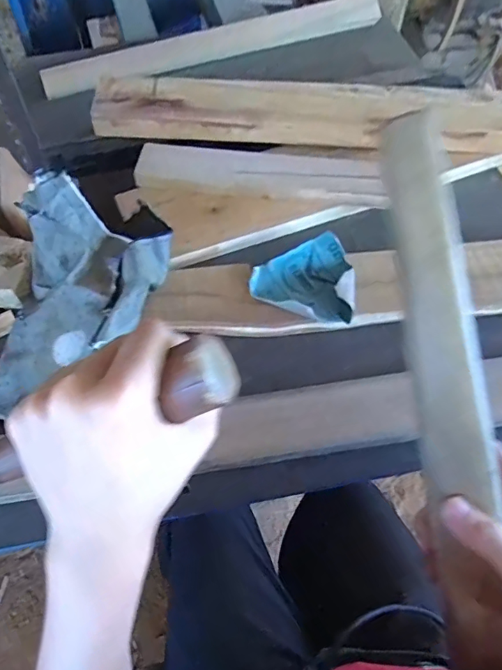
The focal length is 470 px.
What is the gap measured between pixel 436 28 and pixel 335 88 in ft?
3.468

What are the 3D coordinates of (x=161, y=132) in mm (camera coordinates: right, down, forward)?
(-97, -201, 522)

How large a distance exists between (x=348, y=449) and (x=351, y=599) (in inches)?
17.56

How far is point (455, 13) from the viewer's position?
54.04 inches

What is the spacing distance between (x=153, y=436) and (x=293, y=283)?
0.921ft

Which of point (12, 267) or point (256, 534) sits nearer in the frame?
point (12, 267)

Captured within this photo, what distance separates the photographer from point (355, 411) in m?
0.356

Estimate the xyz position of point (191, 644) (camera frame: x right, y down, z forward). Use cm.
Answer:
(-6.6, 35.2, 47.7)

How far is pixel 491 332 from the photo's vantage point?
1.391ft

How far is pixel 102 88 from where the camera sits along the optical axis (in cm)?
52.6

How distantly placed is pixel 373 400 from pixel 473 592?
13.8 cm

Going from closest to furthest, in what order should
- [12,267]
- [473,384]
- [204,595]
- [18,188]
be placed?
[473,384] < [12,267] < [18,188] < [204,595]

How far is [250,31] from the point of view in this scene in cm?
71.1

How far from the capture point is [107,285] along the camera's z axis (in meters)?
0.381

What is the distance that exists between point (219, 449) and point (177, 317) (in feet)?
0.410

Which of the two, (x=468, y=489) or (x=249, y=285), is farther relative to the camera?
(x=249, y=285)

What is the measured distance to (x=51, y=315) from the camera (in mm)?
370

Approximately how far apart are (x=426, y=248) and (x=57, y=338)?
0.271 m

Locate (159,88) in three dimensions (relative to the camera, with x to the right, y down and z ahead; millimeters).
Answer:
(-100, -248, 536)

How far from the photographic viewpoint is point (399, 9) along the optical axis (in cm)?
124.3

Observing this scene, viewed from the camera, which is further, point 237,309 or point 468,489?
point 237,309

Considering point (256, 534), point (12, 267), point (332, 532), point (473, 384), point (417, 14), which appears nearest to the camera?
point (473, 384)

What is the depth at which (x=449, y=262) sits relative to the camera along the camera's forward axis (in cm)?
26.9
